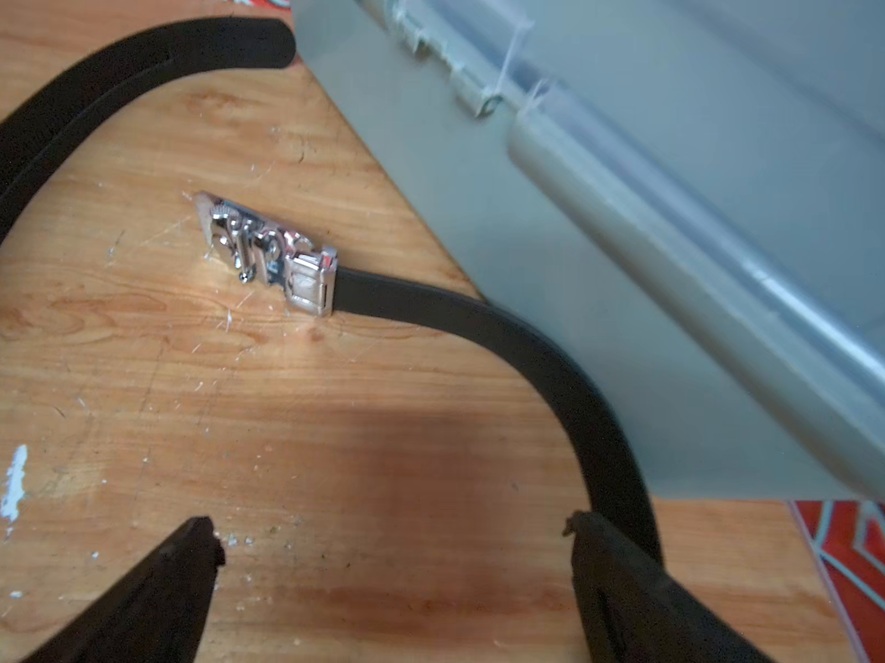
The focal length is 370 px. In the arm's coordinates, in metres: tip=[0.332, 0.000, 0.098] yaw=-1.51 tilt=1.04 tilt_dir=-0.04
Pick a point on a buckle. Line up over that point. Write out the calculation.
Buckle: at (268, 252)
Going straight down, the gripper lands at: (366, 556)
Gap right in the picture ≈ -0.059 m
Gap up in the picture ≈ 0.123 m
Picture right, in the arm's axes = (cos(yaw), sin(yaw)) = (cos(-1.51), sin(-1.51)) = (0.061, -0.998)
Picture up, in the arm's axes = (-sin(yaw), cos(yaw)) = (0.998, 0.061)
Move = gap right × picture right + gap up × picture up = -0.059 × (0.061, -0.998) + 0.123 × (0.998, 0.061) = (0.119, 0.066) m
Target = tip + move = (0.332, 0.000) + (0.119, 0.066) = (0.451, 0.066) m
Distance to move = √(0.119² + 0.066²) = 0.136 m
Lined up before moving (within 0.02 m)? 0.136 ≥ 0.02, so no
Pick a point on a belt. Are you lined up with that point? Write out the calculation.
Belt: at (239, 233)
Going straight down, the gripper lands at: (366, 556)
Gap right in the picture ≈ -0.074 m
Gap up in the picture ≈ 0.130 m
Picture right, in the arm's axes = (cos(yaw), sin(yaw)) = (cos(-1.51), sin(-1.51)) = (0.061, -0.998)
Picture up, in the arm's axes = (-sin(yaw), cos(yaw)) = (0.998, 0.061)
Move = gap right × picture right + gap up × picture up = -0.074 × (0.061, -0.998) + 0.130 × (0.998, 0.061) = (0.125, 0.082) m
Target = tip + move = (0.332, 0.000) + (0.125, 0.082) = (0.457, 0.082) m
Distance to move = √(0.125² + 0.082²) = 0.149 m
Lined up (within 0.02 m)? 0.149 ≥ 0.02, so no
